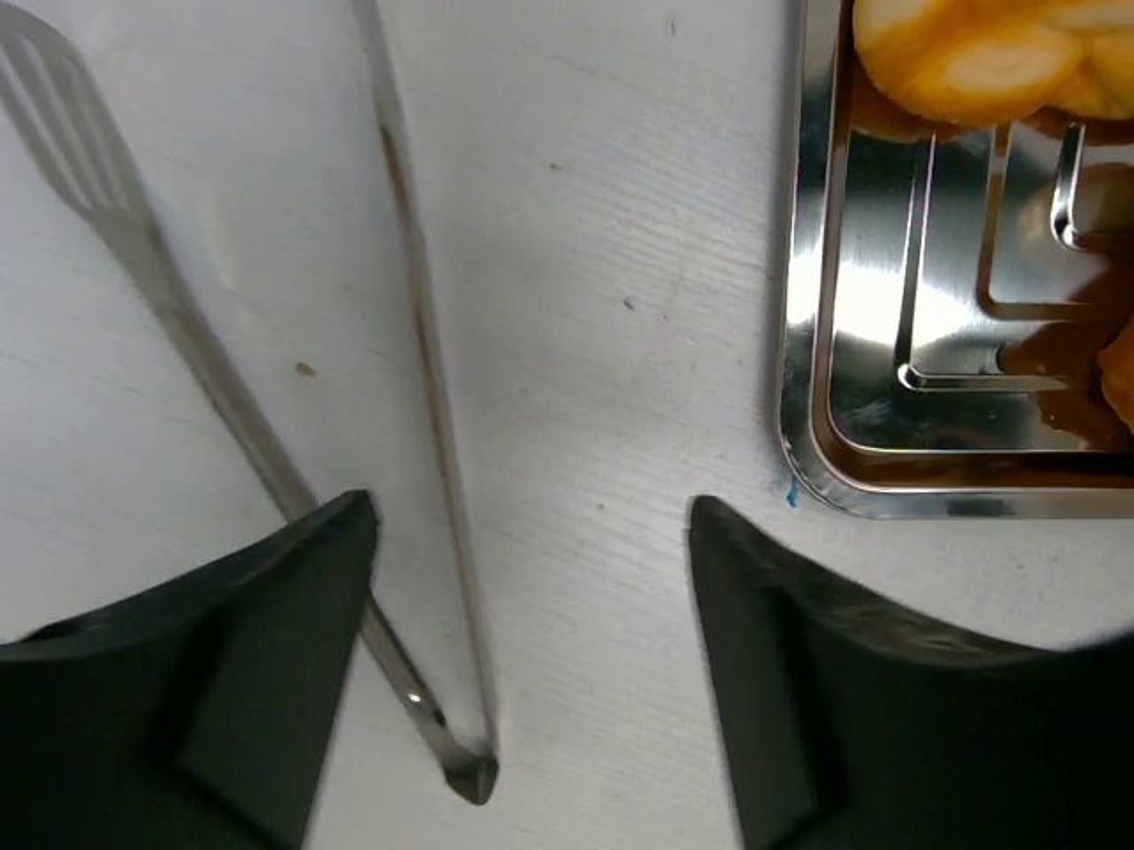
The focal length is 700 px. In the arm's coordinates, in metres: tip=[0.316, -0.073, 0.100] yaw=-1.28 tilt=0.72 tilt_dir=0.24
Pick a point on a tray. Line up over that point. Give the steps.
Tray: at (963, 264)
Going straight down, the gripper lands at: (529, 440)
Gap right in the picture ≈ 0.136 m
Gap up in the picture ≈ 0.056 m
Picture right, in the arm's axes = (cos(yaw), sin(yaw)) = (cos(-1.28), sin(-1.28)) = (0.287, -0.958)
Picture up, in the arm's axes = (-sin(yaw), cos(yaw)) = (0.958, 0.287)
Move = gap right × picture right + gap up × picture up = 0.136 × (0.287, -0.958) + 0.056 × (0.958, 0.287) = (0.093, -0.114) m
New position = tip + move = (0.316, -0.073) + (0.093, -0.114) = (0.409, -0.187) m
Distance to move = √(0.093² + (-0.114)²) = 0.147 m
Lined up to begin with (within 0.02 m)? 0.147 ≥ 0.02, so no
